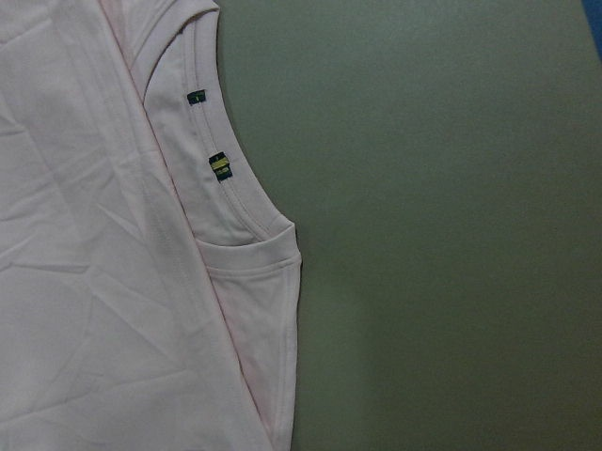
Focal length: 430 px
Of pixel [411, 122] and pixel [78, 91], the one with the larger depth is pixel [78, 91].
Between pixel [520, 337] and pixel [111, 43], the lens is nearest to pixel [520, 337].
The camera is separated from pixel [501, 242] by 252 millimeters.
